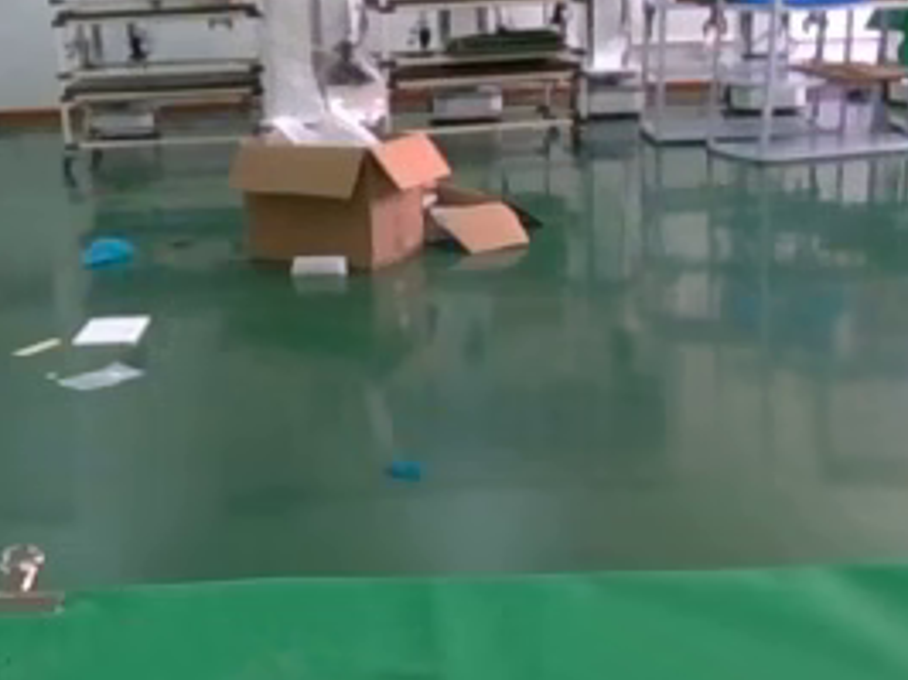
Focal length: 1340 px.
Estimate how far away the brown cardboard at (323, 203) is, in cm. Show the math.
Physical span ≈ 58.2 cm
Endpoints: (248, 207), (422, 200)
Apparent span = sqrt((422 - 248)^2 + (207 - 200)^2) = 174 px
Depth = focal length * physical span / apparent span = 1340 * 58.2 / 174 = 448.2 cm
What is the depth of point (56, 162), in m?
6.584
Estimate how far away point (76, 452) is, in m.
3.205
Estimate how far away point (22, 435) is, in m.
3.328
